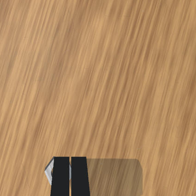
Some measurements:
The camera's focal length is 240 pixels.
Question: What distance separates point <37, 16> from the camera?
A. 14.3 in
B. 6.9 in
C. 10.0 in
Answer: C

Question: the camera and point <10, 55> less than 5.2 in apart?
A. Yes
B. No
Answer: B

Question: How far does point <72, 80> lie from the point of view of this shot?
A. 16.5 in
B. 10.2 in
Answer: B

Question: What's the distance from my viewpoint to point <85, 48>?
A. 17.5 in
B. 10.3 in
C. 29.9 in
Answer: B

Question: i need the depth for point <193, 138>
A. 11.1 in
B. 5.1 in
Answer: A

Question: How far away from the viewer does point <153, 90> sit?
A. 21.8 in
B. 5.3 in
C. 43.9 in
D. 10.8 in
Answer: D

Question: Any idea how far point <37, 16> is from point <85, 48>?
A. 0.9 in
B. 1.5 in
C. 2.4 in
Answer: C

